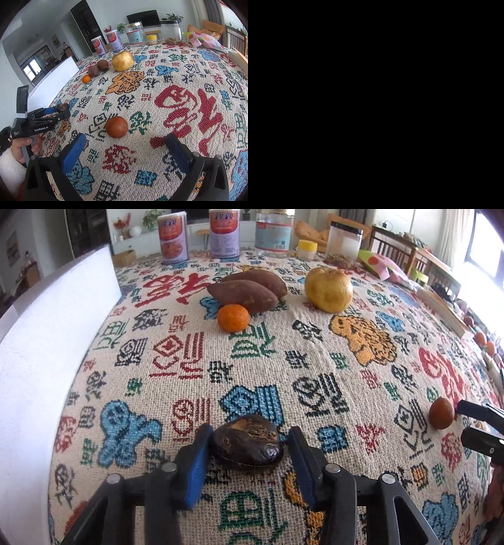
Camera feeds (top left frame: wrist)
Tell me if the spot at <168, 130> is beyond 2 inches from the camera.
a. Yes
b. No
a. Yes

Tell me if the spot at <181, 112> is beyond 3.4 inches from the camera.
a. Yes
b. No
a. Yes

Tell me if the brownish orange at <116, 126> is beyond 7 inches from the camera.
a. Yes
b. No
b. No

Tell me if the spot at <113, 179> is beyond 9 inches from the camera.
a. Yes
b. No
b. No

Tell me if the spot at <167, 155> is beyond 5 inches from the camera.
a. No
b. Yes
a. No

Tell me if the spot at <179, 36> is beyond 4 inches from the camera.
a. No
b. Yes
b. Yes

